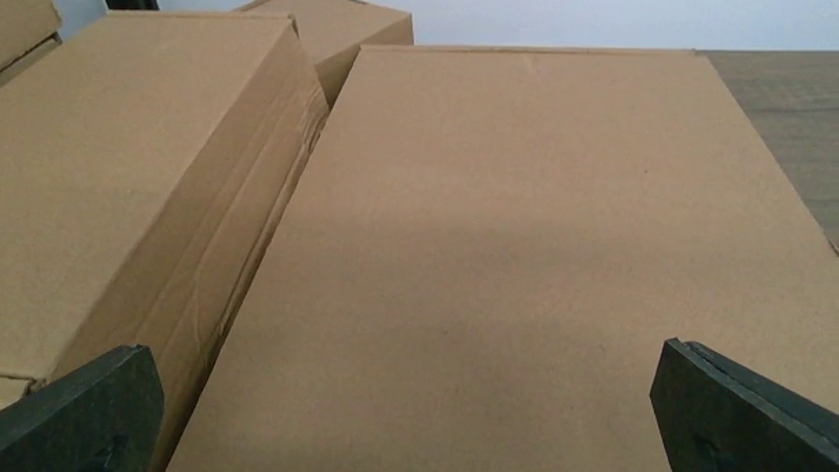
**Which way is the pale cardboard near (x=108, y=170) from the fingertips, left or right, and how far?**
Approximately 84 mm left.

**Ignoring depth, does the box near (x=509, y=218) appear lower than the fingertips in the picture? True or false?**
False.

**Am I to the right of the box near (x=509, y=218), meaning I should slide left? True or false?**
False

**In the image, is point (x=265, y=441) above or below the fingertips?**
Point (x=265, y=441) appears below the fingertips in the image.

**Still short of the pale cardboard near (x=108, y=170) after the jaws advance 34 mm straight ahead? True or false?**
True

